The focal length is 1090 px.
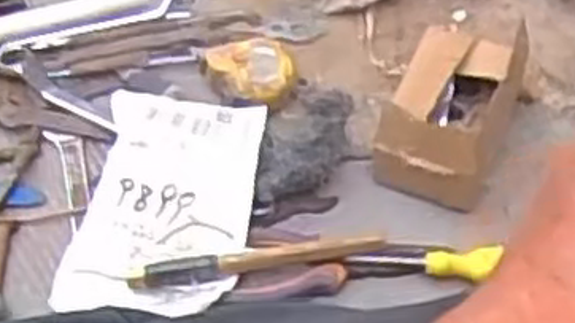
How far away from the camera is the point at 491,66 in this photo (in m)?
0.839

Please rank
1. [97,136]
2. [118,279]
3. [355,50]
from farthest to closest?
1. [355,50]
2. [97,136]
3. [118,279]

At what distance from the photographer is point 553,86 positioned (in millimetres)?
903

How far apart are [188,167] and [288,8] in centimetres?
21.8

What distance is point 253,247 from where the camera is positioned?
0.759 m

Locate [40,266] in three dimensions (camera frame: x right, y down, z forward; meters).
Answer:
(-0.175, 0.074, 0.764)

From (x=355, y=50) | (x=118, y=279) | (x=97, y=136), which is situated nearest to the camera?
(x=118, y=279)

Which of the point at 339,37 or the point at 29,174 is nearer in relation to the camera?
the point at 29,174

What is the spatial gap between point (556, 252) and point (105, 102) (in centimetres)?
70.7

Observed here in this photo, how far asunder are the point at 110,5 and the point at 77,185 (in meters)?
0.159

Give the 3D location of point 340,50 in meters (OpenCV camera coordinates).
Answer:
(0.044, -0.092, 0.904)

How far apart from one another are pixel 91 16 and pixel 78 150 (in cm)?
11.8

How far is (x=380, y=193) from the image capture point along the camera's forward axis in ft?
2.701

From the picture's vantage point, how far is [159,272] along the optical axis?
747mm

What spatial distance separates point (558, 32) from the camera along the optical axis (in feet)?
3.127

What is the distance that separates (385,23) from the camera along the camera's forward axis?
0.920 m

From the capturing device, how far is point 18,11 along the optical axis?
86.7 cm

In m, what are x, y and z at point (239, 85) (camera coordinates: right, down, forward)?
(-0.037, -0.059, 0.836)

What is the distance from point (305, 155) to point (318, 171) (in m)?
0.035

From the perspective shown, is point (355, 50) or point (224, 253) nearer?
point (224, 253)

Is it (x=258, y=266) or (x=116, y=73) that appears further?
(x=116, y=73)

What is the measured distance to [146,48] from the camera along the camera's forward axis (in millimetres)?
870

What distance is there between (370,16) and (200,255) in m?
0.283
